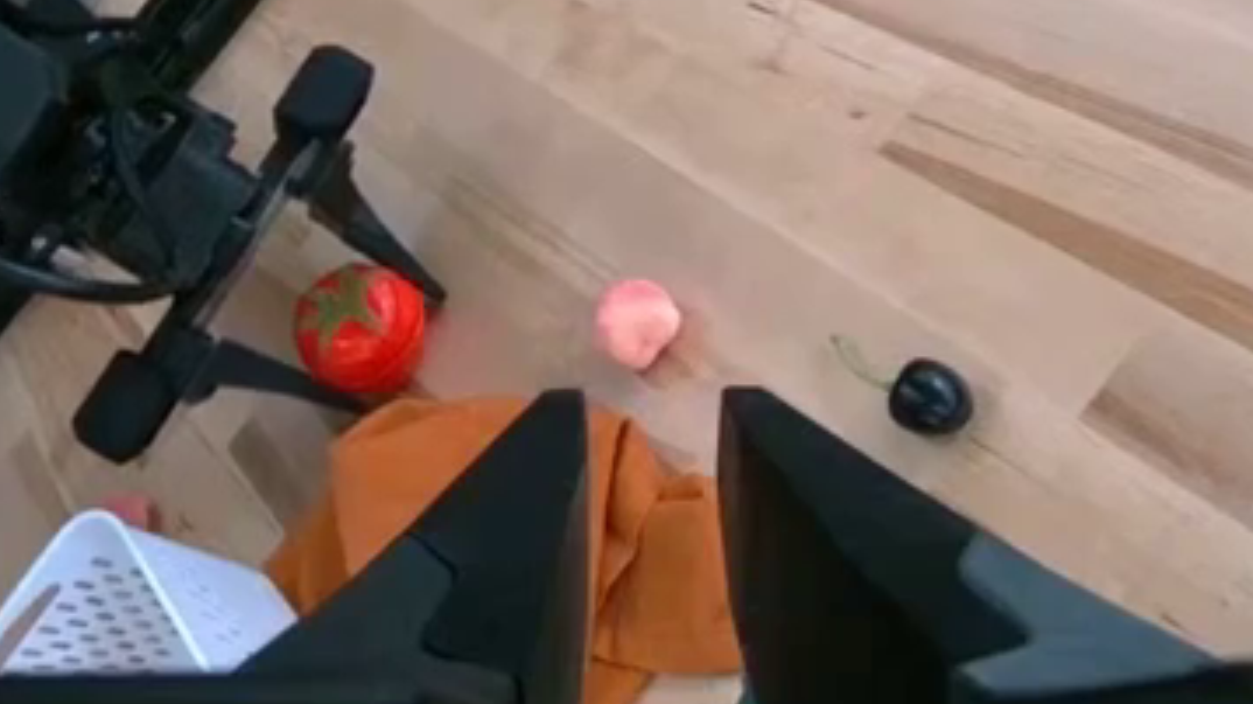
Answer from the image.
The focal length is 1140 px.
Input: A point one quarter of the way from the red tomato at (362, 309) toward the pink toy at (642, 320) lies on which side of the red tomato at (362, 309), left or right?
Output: right
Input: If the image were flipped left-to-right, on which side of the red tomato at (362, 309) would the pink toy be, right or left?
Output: left
